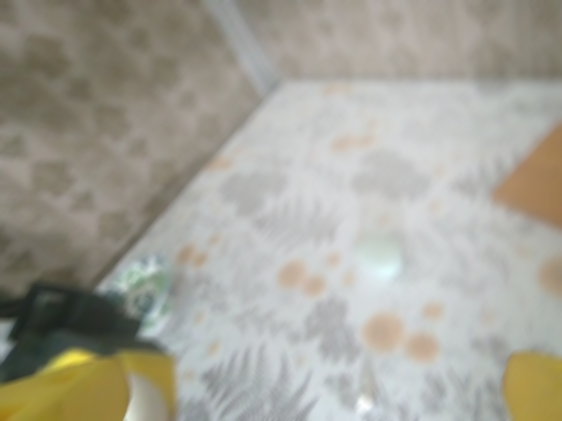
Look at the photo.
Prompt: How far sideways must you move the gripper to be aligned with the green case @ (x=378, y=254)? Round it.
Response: 0.07m to the right.

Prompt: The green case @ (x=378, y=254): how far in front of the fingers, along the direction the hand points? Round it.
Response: 0.29m.

